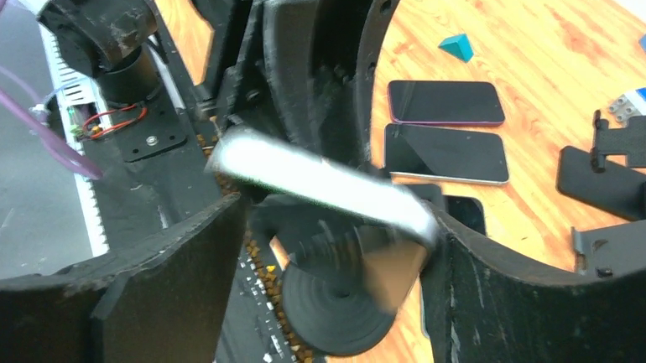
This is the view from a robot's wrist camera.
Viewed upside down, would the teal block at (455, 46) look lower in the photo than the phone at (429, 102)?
yes
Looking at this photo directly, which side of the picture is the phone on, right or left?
right
